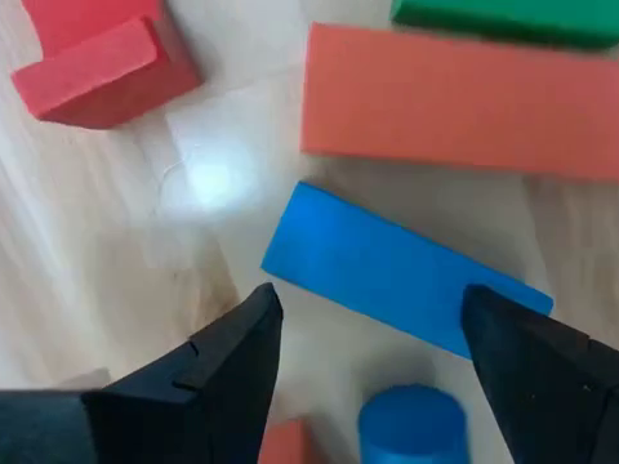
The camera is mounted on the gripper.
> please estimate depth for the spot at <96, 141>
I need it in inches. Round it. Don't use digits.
Four inches.
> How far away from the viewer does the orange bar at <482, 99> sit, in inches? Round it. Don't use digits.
Three inches.
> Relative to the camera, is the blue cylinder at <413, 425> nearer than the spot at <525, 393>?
No.
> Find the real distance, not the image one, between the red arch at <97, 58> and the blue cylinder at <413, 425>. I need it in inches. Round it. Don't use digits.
Four inches.
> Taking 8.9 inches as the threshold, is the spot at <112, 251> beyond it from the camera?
No.
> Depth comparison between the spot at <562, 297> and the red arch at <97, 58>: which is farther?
The spot at <562, 297>.
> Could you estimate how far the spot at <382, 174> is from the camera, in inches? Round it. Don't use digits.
Four inches.
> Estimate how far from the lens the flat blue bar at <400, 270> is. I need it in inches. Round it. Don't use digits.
Four inches.
